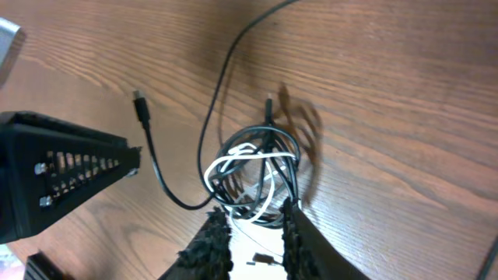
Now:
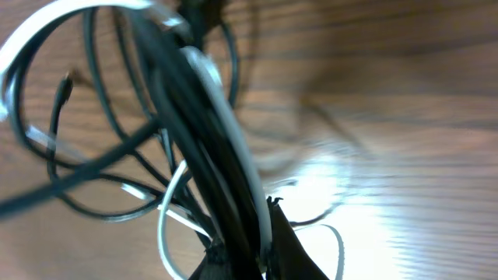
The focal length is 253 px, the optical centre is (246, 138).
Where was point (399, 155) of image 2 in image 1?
[352, 174]
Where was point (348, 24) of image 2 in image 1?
[352, 106]
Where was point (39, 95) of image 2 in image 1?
[171, 69]
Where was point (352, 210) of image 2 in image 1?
[320, 193]
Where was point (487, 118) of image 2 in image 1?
[393, 170]
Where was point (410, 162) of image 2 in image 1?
[355, 179]
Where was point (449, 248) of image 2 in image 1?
[358, 227]
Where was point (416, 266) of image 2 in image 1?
[340, 232]
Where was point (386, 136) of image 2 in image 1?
[349, 162]
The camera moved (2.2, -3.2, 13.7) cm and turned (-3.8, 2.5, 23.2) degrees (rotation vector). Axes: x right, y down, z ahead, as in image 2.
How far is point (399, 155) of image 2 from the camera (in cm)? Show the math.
In image 1: (352, 174)
Lens distortion: small
Corrected for the turn = (352, 174) rotated by (3.8, -2.5, -23.2) degrees = (342, 115)
Shift in x = 342 - 399 = -57 px
Pixels from centre = 342 - 246 = 96 px
Depth = (focal length · move right - pixels from centre · move ahead) / shift = (253 · 2.2 - 96 · 13.7) / (-57) = (556.6 - 1315.2) / (-57) = -758.6 / (-57) = 13.3 cm
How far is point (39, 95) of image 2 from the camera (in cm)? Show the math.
In image 1: (171, 69)
Lens distortion: small
Corrected for the turn = (171, 69) rotated by (3.8, -2.5, -23.2) degrees = (132, 89)
Shift in x = 132 - 39 = 93 px
Pixels from centre = 132 - 246 = -114 px
Depth = (focal length · move right - pixels from centre · move ahead) / shift = (253 · 2.2 - (-114) · 13.7) / 93 = (556.6 - (-1561.8)) / 93 = 2118.4 / 93 = 22.8 cm
